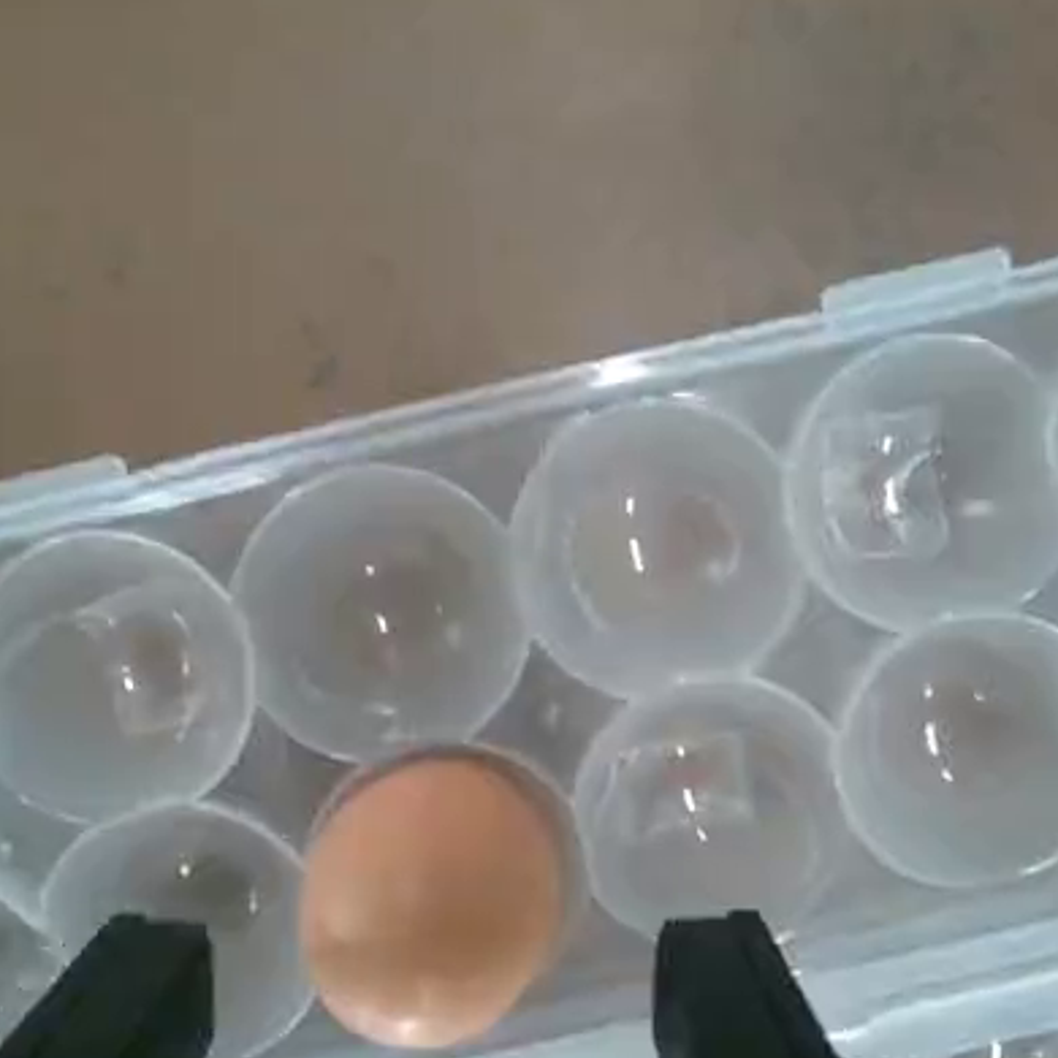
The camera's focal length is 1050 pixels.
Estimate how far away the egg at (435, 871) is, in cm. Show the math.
Real size ≈ 4.6 cm
Edge pixels: (435, 755), (435, 1045)
Size in pixels = 1045 - 755 = 290 px
Distance from the camera = focal length · real size / size in pixels = 1050 · 4.6 / 290 = 16.7 cm
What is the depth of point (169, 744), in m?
0.188
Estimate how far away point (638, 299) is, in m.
0.199
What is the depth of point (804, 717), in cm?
18.4
